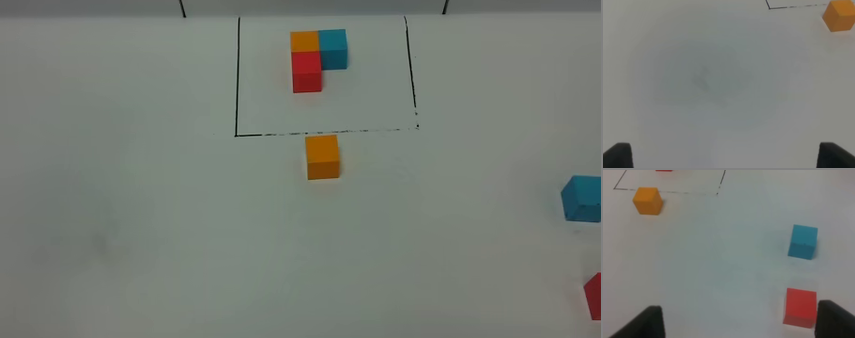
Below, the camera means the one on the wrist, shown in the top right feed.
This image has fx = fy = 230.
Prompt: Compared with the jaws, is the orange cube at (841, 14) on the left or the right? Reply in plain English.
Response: To line up with the orange cube at (841, 14), the gripper must shift right.

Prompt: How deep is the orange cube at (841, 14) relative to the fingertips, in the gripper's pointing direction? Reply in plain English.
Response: Along the tool axis, the orange cube at (841, 14) sits beyond the tool tip by 366 mm.

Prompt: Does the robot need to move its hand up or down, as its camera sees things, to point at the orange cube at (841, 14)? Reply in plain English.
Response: The gripper, to aim squarely at the orange cube at (841, 14), must move in the image up.

